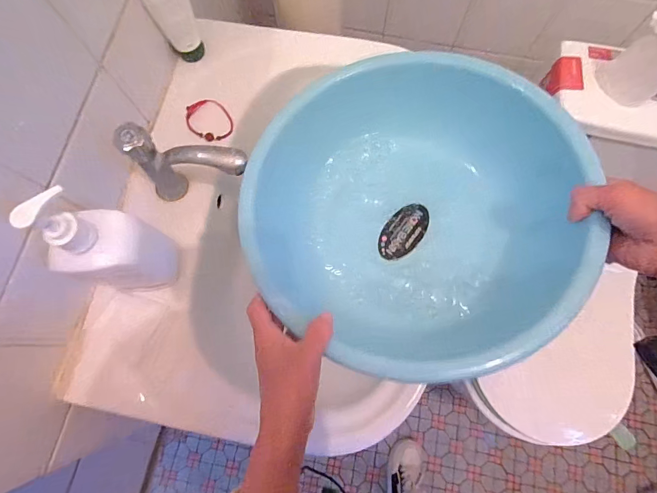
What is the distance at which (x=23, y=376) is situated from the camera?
37.1 centimetres

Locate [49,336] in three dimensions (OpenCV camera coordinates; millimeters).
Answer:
(-314, 101, 398)

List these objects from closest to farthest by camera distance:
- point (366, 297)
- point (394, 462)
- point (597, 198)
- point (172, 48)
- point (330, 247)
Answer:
point (597, 198) < point (366, 297) < point (330, 247) < point (172, 48) < point (394, 462)

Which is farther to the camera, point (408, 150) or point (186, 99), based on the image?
point (186, 99)

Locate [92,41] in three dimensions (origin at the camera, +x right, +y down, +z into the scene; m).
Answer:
(-0.251, -0.218, 0.376)

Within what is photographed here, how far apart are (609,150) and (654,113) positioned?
214mm

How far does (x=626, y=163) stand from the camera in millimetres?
745

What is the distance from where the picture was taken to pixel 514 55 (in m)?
0.742

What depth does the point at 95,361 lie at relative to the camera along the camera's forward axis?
40.0 cm

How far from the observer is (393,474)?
1041mm

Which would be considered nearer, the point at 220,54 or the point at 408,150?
the point at 408,150

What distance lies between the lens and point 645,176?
2.367 ft

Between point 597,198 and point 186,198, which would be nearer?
point 597,198

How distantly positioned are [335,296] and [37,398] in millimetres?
348

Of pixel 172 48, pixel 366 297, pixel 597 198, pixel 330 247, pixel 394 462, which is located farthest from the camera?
pixel 394 462

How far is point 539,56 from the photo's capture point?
2.364 ft

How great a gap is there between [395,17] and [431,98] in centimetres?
41.7

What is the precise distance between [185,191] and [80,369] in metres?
0.242

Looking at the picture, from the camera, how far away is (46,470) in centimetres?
41.5

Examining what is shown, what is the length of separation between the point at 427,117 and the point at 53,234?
0.404m

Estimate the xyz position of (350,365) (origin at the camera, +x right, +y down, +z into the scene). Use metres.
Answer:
(0.019, 0.102, 0.304)

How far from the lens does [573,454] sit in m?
1.093

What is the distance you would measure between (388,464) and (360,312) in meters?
0.901
